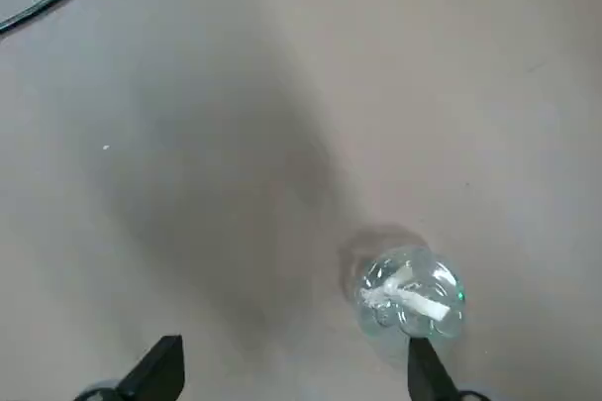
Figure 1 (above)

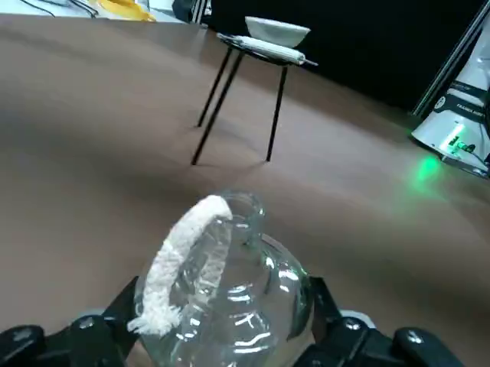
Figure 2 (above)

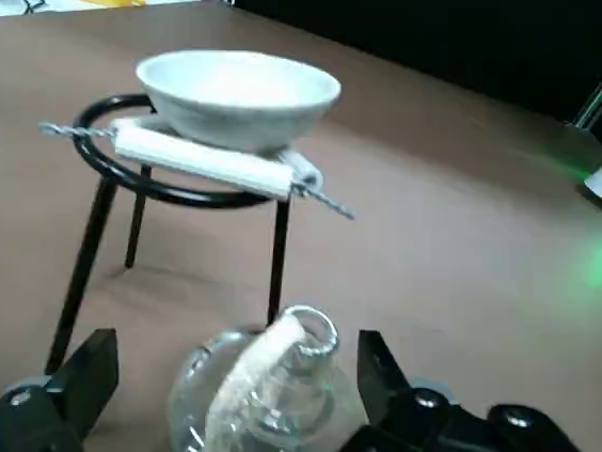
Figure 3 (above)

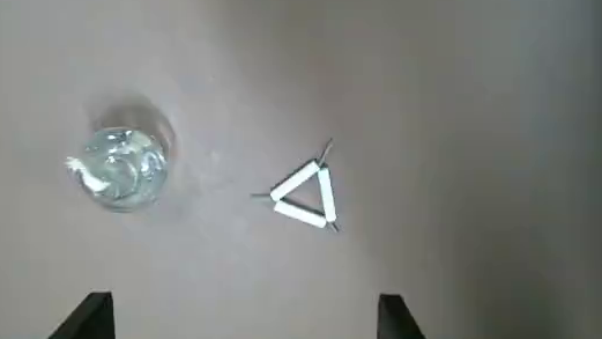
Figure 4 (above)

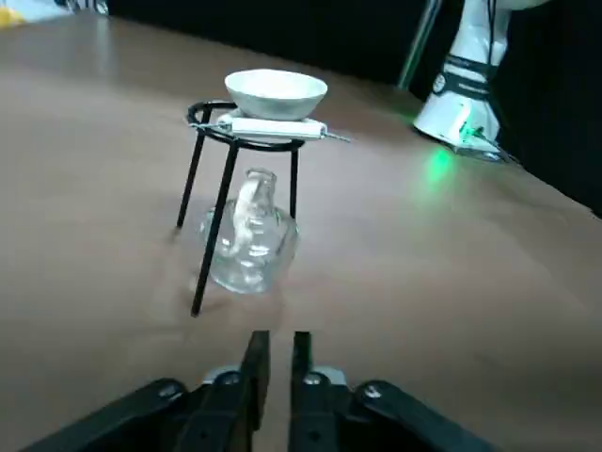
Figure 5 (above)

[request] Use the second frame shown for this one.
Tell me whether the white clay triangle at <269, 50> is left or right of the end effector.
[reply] right
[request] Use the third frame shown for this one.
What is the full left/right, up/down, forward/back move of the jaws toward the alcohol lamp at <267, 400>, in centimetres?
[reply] right 1.0; down 0.9; back 2.7
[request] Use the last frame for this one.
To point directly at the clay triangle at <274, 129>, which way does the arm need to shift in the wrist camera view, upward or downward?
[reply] up
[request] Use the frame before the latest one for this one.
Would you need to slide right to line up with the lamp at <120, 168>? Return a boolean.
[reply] False
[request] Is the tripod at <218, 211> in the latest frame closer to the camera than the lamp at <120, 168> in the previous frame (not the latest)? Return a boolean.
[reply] True
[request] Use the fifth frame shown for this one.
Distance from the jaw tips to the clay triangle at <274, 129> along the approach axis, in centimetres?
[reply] 8.3
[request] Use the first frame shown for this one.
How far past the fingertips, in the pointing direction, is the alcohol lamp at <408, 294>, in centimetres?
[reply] 14.0
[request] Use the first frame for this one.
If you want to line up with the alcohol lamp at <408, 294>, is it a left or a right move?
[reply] right
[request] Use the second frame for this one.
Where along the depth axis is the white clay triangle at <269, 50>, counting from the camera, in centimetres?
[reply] 28.4
